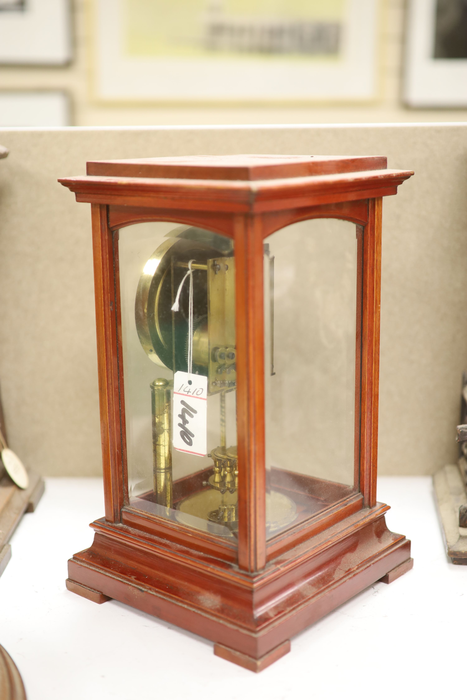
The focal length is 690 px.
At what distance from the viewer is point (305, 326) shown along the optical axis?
3.49ft

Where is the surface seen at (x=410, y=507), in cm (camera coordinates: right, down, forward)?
(36, 32, 140)

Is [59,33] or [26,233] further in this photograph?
[59,33]

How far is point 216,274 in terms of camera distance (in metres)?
0.98

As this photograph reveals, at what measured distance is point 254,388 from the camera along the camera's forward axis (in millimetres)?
899

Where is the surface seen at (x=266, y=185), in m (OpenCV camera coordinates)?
(0.04, -0.20, 0.82)

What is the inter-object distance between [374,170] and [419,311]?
51cm

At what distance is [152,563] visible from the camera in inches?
41.1

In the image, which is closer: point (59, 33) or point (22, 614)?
point (22, 614)

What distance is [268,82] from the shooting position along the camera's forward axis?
2.47 meters

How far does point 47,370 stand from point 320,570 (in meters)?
0.79

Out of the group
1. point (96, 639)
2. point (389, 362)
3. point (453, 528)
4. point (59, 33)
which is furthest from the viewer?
point (59, 33)

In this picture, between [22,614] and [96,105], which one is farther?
[96,105]

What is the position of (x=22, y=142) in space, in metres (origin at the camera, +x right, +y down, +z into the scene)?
(-0.44, -0.43, 1.42)

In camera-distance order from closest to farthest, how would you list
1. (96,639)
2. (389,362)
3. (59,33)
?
(96,639) < (389,362) < (59,33)

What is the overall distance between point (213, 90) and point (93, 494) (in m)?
1.61

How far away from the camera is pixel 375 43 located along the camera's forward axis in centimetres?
246

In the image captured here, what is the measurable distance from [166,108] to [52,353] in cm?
132

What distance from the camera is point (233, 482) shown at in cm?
112

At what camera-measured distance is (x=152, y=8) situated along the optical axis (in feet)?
7.95

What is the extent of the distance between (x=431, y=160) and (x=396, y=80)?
1228 mm

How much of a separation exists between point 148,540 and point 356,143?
35.0 inches

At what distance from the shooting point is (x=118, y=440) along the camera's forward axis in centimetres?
110
